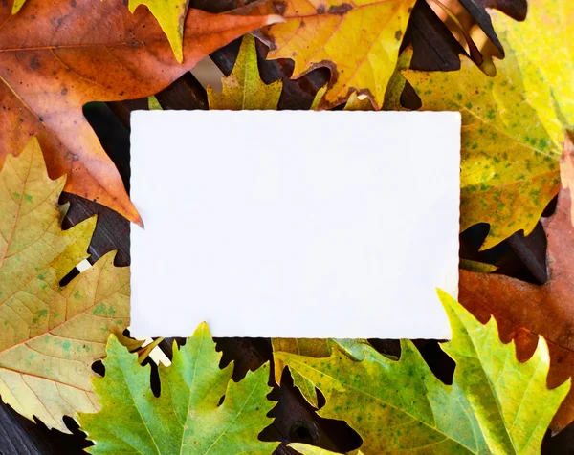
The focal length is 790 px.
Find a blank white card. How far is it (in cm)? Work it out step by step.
Location: (295, 223)
Edges: (131, 228), (455, 223)
Apparent size = √((455 - 131)² + (228 - 223)²) = 324 px
Actual size ≈ 15.2 cm
Depth = focal length · actual size / apparent size = 790 · 15.2 / 324 = 37.1 cm
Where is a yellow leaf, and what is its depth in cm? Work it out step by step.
Location: (496, 144)
Edges: (464, 58), (527, 232)
Apparent size = √((527 - 464)² + (232 - 58)²) = 185 px
Actual size ≈ 8.5 cm
Depth = focal length · actual size / apparent size = 790 · 8.5 / 185 = 36.3 cm
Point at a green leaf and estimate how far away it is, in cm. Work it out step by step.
Location: (436, 406)
Edges: (275, 355), (562, 398)
Apparent size = √((562 - 275)² + (398 - 355)²) = 290 px
Actual size ≈ 12.7 cm
Depth = focal length · actual size / apparent size = 790 · 12.7 / 290 = 34.6 cm
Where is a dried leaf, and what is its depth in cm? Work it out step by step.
Location: (246, 84)
Edges: (235, 110), (254, 38)
Apparent size = √((254 - 235)² + (110 - 38)²) = 74 px
Actual size ≈ 3.5 cm
Depth = focal length · actual size / apparent size = 790 · 3.5 / 74 = 37.4 cm
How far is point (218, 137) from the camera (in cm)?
37.1
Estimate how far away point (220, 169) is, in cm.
37.2
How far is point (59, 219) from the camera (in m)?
0.368
